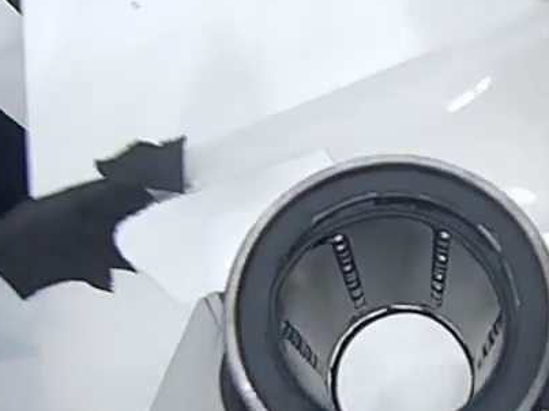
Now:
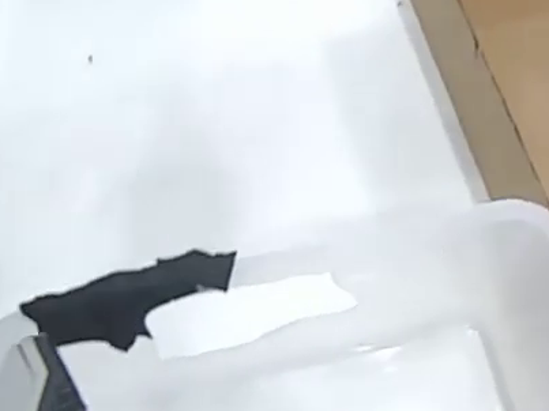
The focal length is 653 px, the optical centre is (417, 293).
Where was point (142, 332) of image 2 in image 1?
[119, 264]
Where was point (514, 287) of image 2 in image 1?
out of view
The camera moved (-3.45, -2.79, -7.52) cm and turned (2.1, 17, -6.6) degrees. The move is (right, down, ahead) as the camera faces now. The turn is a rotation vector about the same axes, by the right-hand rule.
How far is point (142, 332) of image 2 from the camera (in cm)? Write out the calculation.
In image 1: (119, 264)
Lens distortion: small
With the camera's turn undone = (119, 264) rotated by (-2.1, -17, 6.6) degrees = (-154, 230)
Shift in x = -154 - 142 = -296 px
Pixels from centre = -154 - 417 = -571 px
Depth = (focal length × move right - pixels from centre × move ahead) / shift = (653 × (-3.45) - (-571) × (-7.52)) / (-296) = (-2252.85 - 4293.92) / (-296) = -6546.77 / (-296) = 22.1 cm
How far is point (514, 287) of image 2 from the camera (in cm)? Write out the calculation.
In image 1: out of view, so can't triangulate
Estimated depth ≈ 27.1 cm
